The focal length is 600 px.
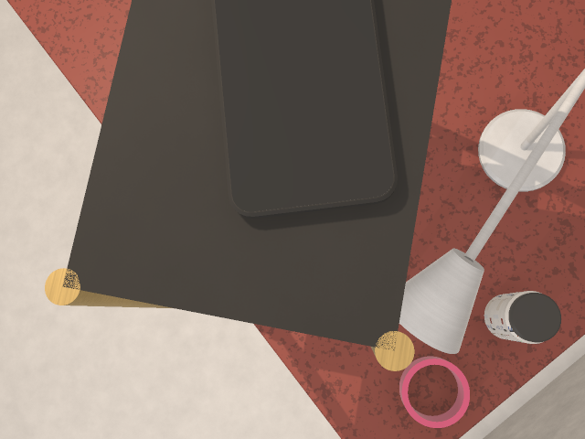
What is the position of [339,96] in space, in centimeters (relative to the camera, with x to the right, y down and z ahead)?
(2.2, -5.7, 27.7)

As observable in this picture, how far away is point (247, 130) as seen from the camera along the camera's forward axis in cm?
27.9

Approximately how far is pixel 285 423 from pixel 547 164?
3.973 feet

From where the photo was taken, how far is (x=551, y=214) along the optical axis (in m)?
0.888

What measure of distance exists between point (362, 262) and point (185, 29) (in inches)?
5.67

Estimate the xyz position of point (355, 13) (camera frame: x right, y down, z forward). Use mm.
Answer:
(30, -97, 282)

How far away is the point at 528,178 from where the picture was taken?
0.882 metres

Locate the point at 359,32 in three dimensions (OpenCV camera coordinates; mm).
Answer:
(31, -87, 281)

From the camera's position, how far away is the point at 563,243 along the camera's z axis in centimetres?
88.0

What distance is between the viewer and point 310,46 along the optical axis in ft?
0.925

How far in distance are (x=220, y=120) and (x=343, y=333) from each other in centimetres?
11.6

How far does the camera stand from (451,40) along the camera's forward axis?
94.5 centimetres

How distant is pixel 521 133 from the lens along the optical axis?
89.3 centimetres

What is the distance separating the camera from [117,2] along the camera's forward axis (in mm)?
1013

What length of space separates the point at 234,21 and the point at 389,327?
161 mm

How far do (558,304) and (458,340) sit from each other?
31.0 cm

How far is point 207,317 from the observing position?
1867mm
